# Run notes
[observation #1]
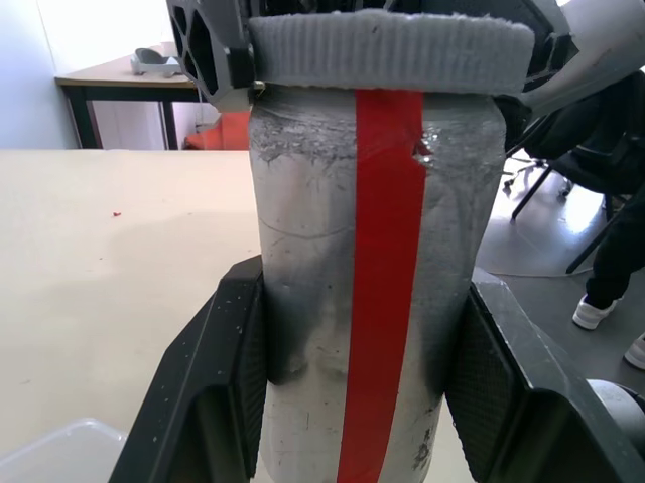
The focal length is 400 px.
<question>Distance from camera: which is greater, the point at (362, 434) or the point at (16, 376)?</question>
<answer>The point at (16, 376)</answer>
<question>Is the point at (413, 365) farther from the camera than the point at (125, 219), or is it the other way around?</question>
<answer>The point at (125, 219)</answer>
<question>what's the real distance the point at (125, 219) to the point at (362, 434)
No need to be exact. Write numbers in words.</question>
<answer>Four hundred thirty-nine millimetres</answer>
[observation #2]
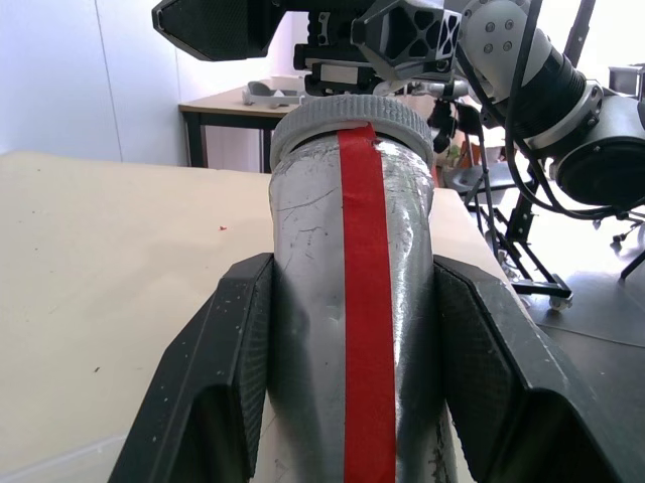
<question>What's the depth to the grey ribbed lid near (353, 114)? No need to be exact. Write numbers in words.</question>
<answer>One hundred millimetres</answer>
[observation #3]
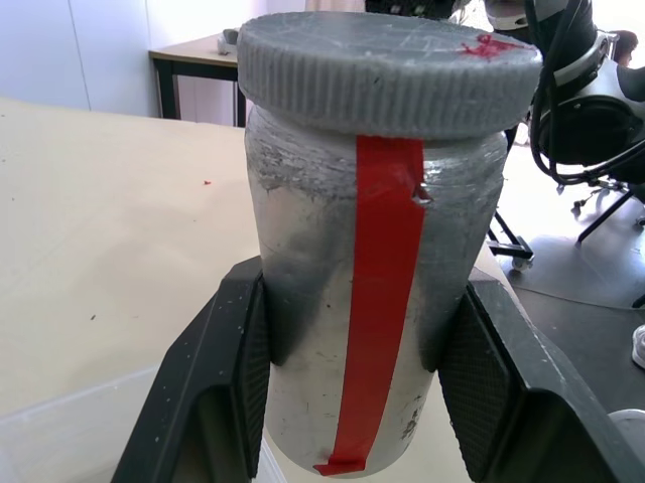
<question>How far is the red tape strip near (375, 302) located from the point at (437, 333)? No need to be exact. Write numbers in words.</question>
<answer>Eighteen millimetres</answer>
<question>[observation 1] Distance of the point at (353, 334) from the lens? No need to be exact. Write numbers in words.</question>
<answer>Sixty-eight millimetres</answer>
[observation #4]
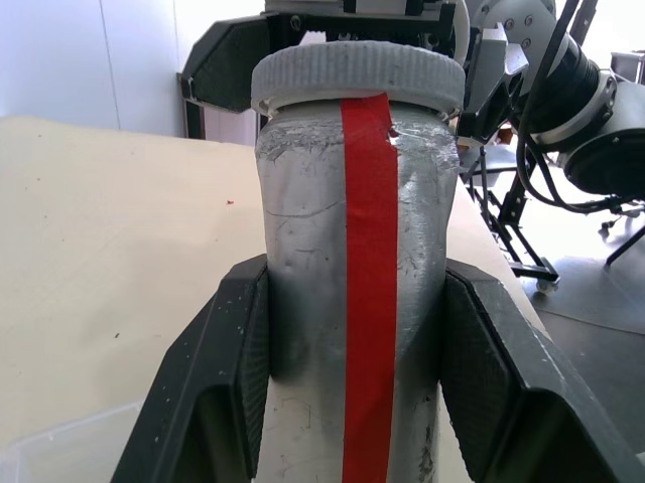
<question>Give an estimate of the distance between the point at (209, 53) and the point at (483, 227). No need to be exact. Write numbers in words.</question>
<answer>Three hundred ninety-five millimetres</answer>
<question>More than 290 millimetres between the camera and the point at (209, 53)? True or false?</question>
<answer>False</answer>
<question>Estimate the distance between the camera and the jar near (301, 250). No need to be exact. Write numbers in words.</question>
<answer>Seventy-seven millimetres</answer>
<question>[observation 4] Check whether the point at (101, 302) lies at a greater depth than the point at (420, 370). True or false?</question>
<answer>True</answer>
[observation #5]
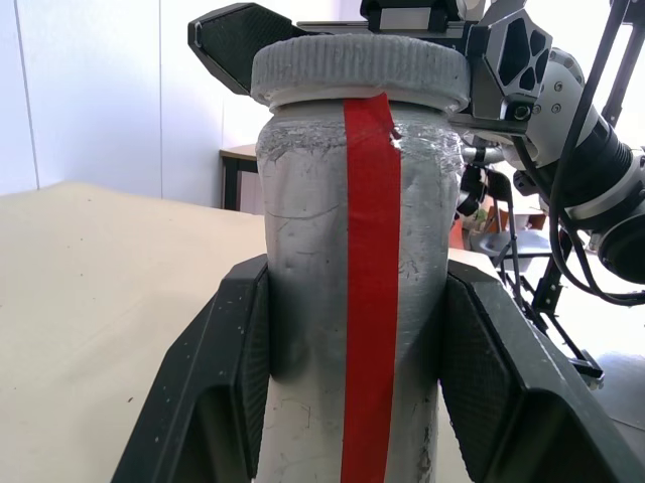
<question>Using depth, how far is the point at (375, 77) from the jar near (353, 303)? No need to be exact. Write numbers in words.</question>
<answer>Forty millimetres</answer>
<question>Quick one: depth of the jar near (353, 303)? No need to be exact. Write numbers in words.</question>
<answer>Seventy-three millimetres</answer>
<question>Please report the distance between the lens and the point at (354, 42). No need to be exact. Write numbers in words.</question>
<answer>Sixty-seven millimetres</answer>
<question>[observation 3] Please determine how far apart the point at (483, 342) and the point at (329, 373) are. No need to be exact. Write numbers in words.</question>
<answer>Twenty-nine millimetres</answer>
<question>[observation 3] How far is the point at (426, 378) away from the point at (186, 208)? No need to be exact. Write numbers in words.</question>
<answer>Three hundred eighty-five millimetres</answer>
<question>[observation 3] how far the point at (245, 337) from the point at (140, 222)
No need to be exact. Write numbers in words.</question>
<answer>Three hundred seventy-one millimetres</answer>
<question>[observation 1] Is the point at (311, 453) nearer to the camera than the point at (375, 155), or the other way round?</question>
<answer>The point at (375, 155)</answer>
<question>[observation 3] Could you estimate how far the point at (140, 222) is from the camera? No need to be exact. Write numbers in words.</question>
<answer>Three hundred ninety-five millimetres</answer>
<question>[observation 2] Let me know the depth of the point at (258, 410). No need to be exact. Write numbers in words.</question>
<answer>Seventy-one millimetres</answer>
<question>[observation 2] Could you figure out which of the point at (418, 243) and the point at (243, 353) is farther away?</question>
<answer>The point at (418, 243)</answer>
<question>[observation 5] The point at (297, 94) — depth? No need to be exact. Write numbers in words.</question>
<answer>Seventy-three millimetres</answer>
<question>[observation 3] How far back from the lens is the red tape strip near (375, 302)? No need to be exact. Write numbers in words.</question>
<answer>Sixty-five millimetres</answer>
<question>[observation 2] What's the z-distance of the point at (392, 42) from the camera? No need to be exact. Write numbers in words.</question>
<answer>One hundred twenty-nine millimetres</answer>
